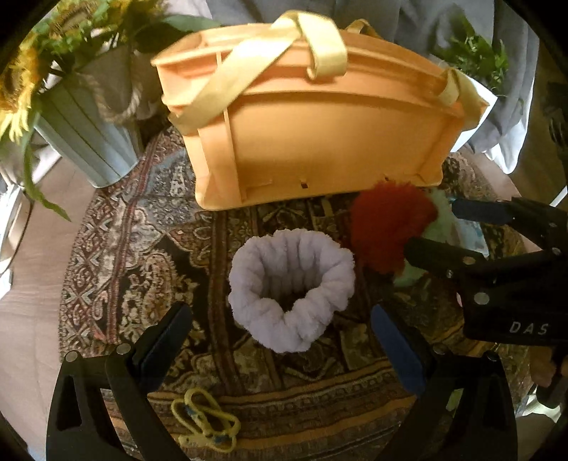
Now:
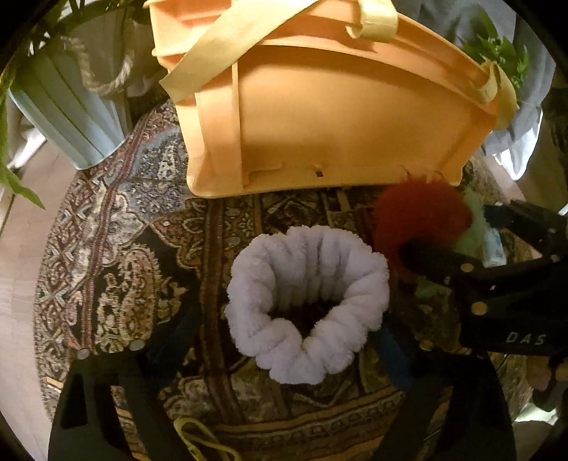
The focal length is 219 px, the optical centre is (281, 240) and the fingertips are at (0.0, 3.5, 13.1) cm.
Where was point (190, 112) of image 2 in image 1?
[195, 141]
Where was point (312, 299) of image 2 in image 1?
[298, 288]
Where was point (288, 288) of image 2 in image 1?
[277, 279]
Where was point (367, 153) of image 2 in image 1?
[345, 165]
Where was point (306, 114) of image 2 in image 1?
[287, 138]
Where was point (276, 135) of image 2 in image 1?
[265, 158]
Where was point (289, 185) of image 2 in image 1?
[279, 197]
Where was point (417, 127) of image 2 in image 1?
[388, 138]
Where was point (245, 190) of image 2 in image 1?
[243, 203]
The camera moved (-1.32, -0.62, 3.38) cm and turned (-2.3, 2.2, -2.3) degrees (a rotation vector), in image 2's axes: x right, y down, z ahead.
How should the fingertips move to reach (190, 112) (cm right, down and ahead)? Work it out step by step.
Match in image 1: (195, 141)
Lens distortion: too large to triangulate
Depth by eye ≈ 11.5 cm
Right of the camera ≈ -5.9 cm
Down from the camera ≈ -8.3 cm
Offset = (right, down, depth) − fingertips = (-5.9, -8.3, 11.5) − (0.0, 3.5, 13.1) = (-5.9, -11.8, -1.6) cm
Between the fingers? no
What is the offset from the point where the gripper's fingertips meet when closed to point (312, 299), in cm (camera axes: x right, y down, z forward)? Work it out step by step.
Match in image 1: (298, 288)
Lens distortion: small
Corrected for the turn = (298, 288) rotated by (2.3, -2.2, 2.3) degrees = (288, 279)
Parallax in x = 288 − 312 = -24 px
Pixels from centre = 288 − 281 = 7 px
Depth = (focal length × move right − pixels from centre × move ahead) ÷ parallax = (219 × (-1.32) − 7 × 3.38) ÷ (-24) = (-289.08 − 23.66) ÷ (-24) = -312.74 ÷ (-24) = 13.0 cm
Right of the camera = (x − centre x) × depth ÷ focal length = (312 − 281) × 13.0 ÷ 219 = 1.8 cm
Down from the camera = (y − centre y) × depth ÷ focal length = (299 − 240) × 13.0 ÷ 219 = 3.5 cm
Offset = (right, down, depth) − fingertips = (1.8, 3.5, 13.0) − (0.0, 3.5, 13.1) = (1.8, 0.0, -0.1) cm
Between the fingers? yes
